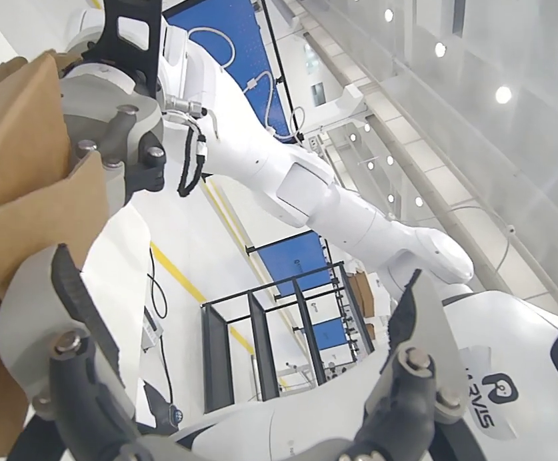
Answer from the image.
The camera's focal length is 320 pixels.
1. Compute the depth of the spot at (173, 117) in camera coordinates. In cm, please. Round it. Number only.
24
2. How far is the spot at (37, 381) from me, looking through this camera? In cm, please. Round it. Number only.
7
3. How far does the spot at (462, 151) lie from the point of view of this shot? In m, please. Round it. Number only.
4.64
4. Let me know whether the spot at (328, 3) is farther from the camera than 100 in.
Yes
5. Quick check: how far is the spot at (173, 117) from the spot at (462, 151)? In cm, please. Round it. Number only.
520
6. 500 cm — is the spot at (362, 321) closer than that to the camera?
Yes
